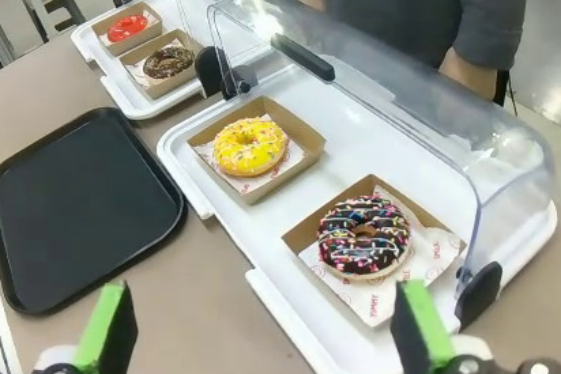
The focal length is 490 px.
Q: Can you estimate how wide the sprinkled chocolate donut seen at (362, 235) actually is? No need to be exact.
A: 9 cm
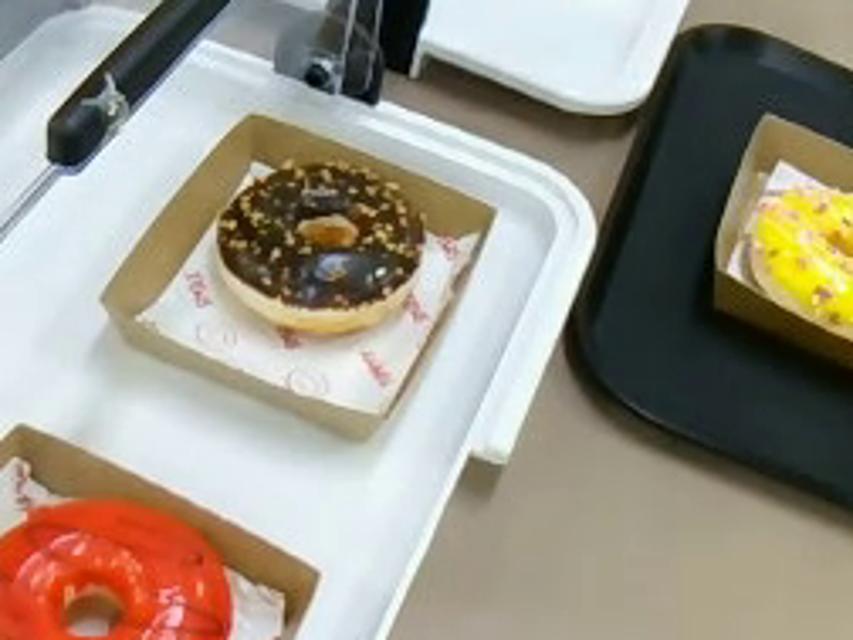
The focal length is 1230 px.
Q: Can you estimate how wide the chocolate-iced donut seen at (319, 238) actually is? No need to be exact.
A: 9 cm
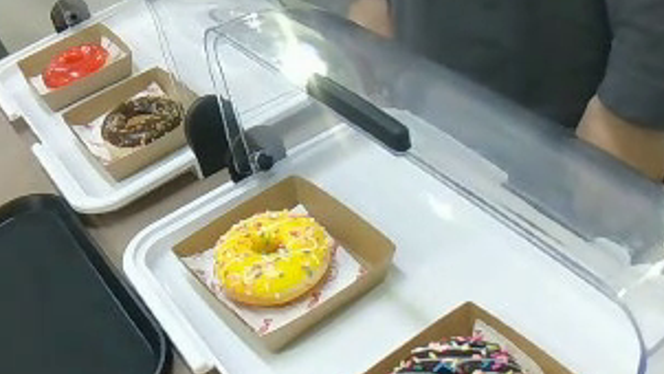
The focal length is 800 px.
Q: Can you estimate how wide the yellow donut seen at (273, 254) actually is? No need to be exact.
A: 9 cm
